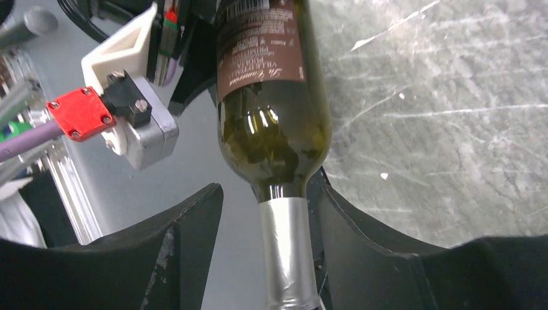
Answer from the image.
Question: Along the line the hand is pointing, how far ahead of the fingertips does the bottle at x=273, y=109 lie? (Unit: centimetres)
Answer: 3.6

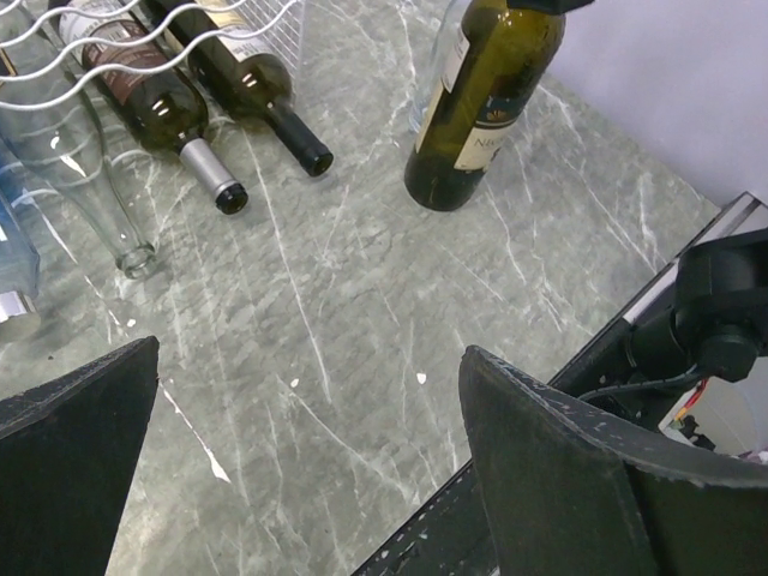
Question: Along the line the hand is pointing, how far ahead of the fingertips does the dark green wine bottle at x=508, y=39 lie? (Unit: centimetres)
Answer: 29.0

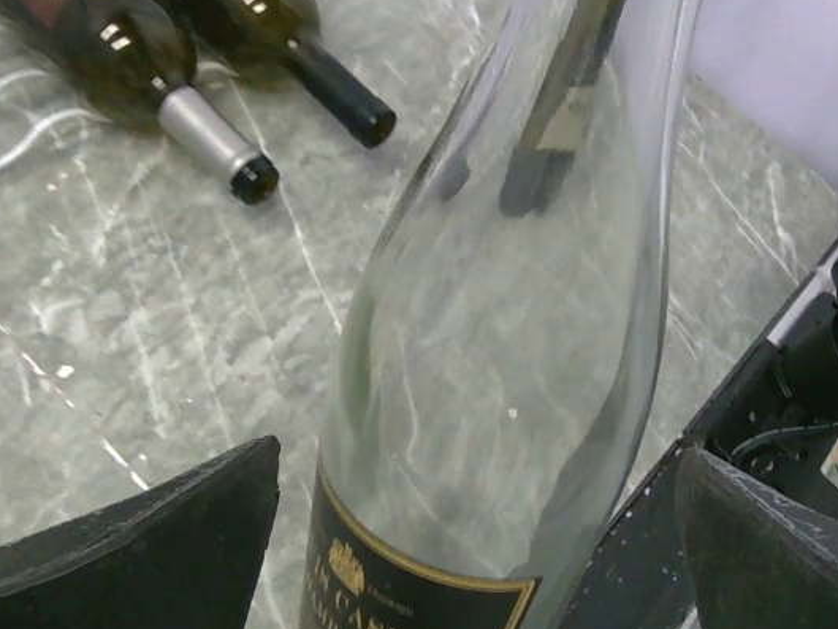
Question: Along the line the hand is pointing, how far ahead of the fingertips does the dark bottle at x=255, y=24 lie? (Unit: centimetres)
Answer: 35.1

